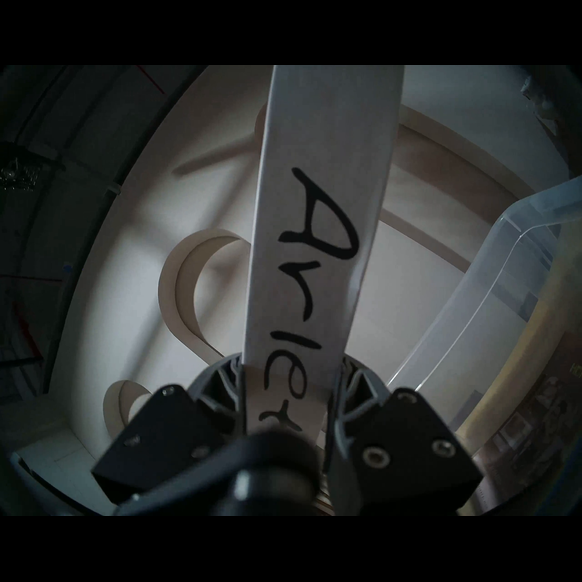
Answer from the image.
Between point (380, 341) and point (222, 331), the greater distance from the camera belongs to point (222, 331).
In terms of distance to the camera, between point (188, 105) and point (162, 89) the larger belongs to point (162, 89).
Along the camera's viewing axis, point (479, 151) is 1.1 meters out.
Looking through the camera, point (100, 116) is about 2.3 meters away.
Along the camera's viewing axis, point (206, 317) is 1.6 meters out.
